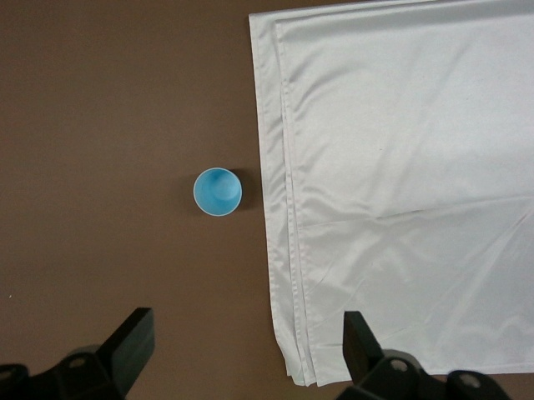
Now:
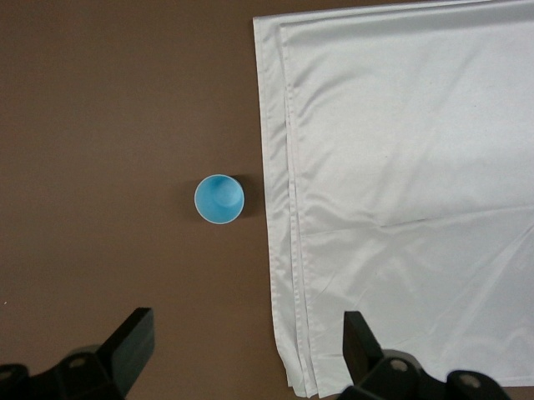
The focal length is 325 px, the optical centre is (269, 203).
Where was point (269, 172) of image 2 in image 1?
[266, 165]
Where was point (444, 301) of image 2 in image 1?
[439, 290]
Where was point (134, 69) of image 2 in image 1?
[133, 66]
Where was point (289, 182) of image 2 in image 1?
[286, 175]
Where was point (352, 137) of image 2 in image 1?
[347, 131]
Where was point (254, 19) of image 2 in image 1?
[250, 16]
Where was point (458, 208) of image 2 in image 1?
[452, 199]
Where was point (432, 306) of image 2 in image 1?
[427, 295]
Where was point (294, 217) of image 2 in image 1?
[291, 210]
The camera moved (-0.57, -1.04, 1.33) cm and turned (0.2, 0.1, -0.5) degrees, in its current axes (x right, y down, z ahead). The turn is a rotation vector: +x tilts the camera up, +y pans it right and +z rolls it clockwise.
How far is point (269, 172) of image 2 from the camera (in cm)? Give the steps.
Match in image 1: (266, 165)
Lens distortion: small
With the camera's turn undone = (266, 165) rotated by (-0.2, -0.1, 0.5) degrees = (266, 166)
Shift in y = 166 − 172 = -6 px, too small to triangulate
Estimated depth ≈ 57.0 cm
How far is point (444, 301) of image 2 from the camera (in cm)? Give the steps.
Match in image 1: (439, 290)
Lens distortion: small
With the camera's turn undone = (439, 290) rotated by (-0.2, -0.1, 0.5) degrees = (438, 293)
Shift in y = 293 − 301 = -8 px, too small to triangulate
Estimated depth ≈ 60.3 cm
